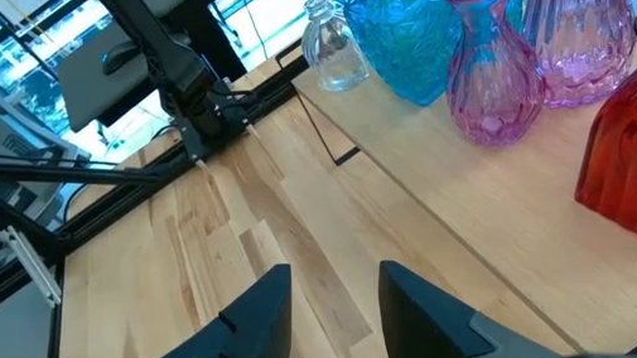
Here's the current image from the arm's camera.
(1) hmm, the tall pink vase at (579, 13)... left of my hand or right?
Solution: right
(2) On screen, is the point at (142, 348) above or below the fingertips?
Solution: below
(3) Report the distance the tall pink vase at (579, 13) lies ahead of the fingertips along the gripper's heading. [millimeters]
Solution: 174 mm
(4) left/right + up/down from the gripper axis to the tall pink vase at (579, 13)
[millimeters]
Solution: right: 159 mm; up: 81 mm
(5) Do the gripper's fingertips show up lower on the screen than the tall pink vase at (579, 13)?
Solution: yes
